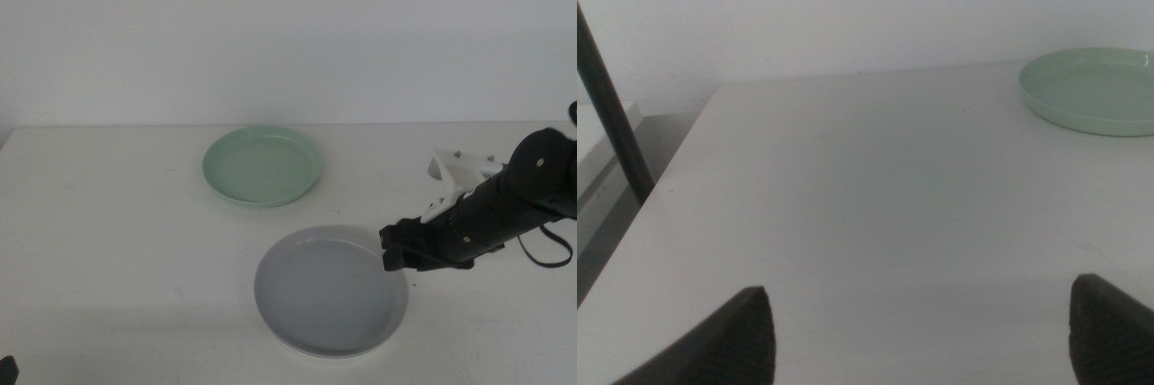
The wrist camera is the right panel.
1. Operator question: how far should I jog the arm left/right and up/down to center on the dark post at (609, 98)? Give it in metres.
0.230 to the left / 0.004 up
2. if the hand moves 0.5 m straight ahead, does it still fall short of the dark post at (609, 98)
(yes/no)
no
